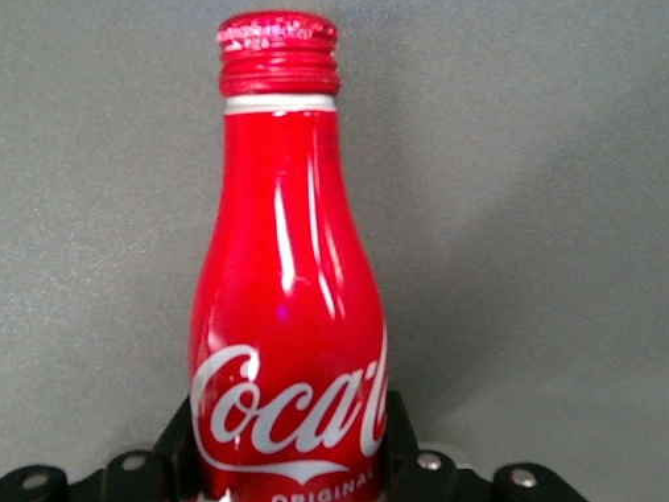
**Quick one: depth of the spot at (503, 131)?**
approx. 0.146m

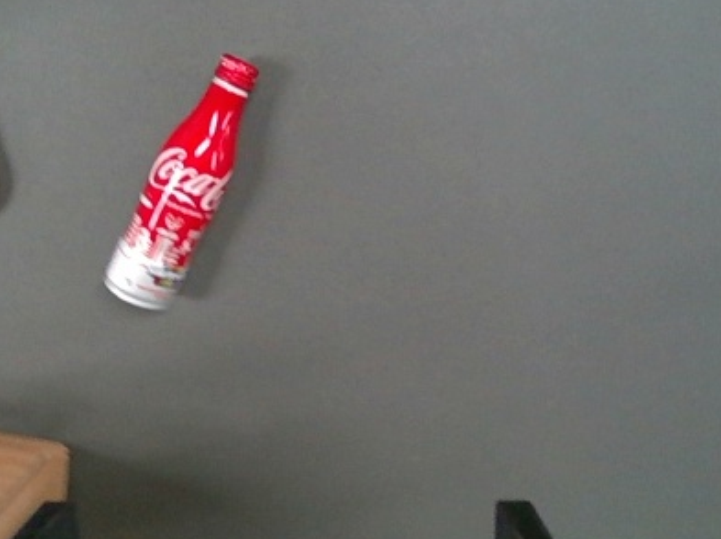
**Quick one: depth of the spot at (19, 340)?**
approx. 0.549m

